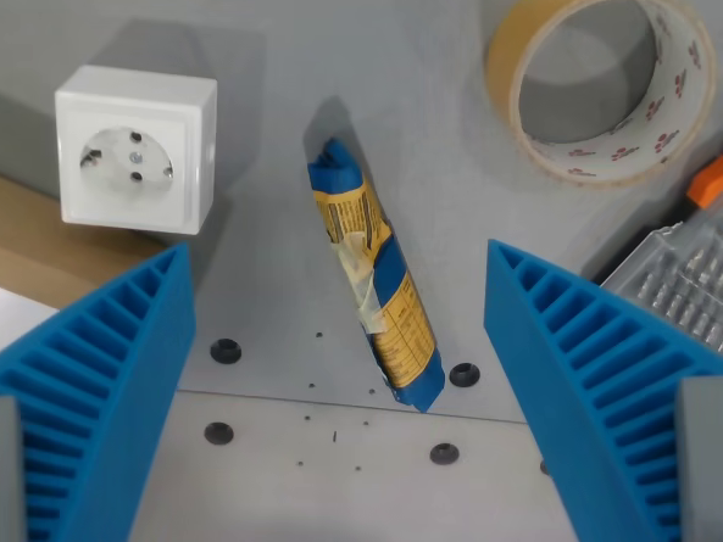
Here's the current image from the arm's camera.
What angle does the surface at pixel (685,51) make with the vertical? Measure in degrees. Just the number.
0
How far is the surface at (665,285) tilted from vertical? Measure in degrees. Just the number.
82
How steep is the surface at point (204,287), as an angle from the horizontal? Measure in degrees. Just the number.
0
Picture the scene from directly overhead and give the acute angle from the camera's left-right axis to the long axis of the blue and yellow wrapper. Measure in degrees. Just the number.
71
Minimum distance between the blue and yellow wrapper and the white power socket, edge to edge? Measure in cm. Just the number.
4.5
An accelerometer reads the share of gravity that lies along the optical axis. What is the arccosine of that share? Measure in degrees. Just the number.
29
